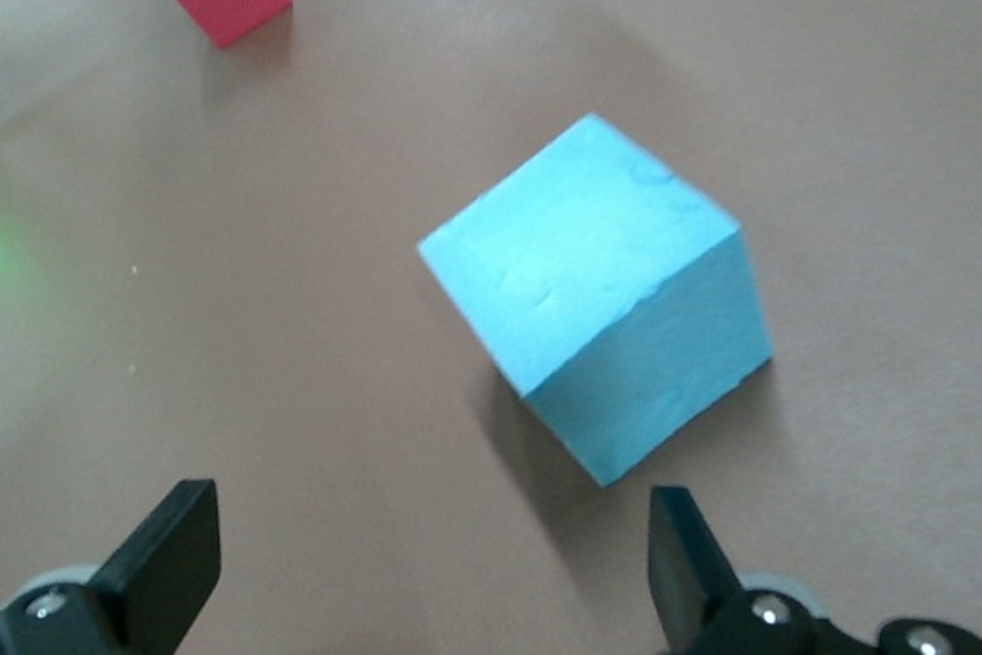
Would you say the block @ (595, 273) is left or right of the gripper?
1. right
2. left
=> 1
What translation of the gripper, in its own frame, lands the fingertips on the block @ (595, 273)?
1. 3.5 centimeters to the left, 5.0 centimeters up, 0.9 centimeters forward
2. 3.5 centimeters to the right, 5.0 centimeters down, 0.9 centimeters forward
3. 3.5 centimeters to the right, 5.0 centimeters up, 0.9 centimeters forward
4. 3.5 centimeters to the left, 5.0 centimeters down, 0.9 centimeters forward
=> 3
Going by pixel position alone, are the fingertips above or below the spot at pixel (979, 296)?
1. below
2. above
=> 1
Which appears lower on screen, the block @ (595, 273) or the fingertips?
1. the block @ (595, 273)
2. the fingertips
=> 2
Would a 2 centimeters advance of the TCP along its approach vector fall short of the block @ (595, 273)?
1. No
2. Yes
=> 1
